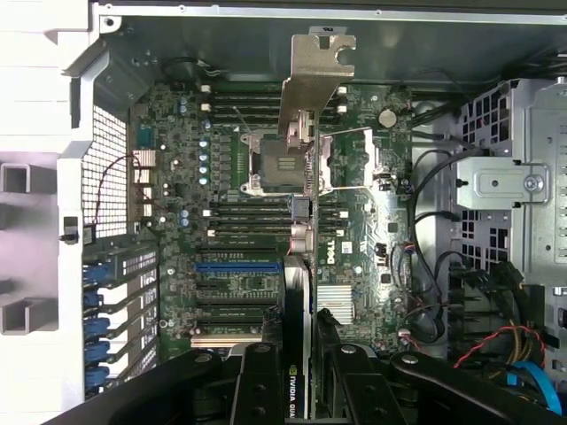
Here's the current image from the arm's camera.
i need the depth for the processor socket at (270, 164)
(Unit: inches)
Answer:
~15.3 inches
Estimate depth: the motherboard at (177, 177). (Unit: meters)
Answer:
~0.388 meters
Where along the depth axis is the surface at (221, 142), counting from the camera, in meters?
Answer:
~0.387 meters
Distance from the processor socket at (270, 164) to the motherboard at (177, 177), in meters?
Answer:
~0.105 meters
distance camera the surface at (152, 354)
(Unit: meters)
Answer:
~0.369 meters
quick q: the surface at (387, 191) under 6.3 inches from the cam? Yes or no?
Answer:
No
